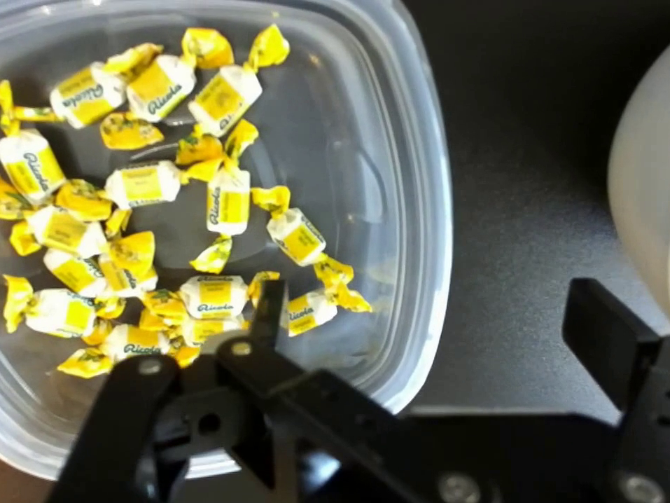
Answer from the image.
Tell me the distance from the viewpoint to the white bowl at pixel (660,160).
16.4 cm
I want the one farther from the camera, pixel (578,181) or the yellow-wrapped Ricola candies at pixel (143,183).
pixel (578,181)
What is the direct line distance between the squarish translucent plastic bowl at pixel (428,203) and the yellow-wrapped Ricola candies at pixel (143,183)?
10.1 cm
Distance of the squarish translucent plastic bowl at pixel (428,203) from the lens?
16.9 cm
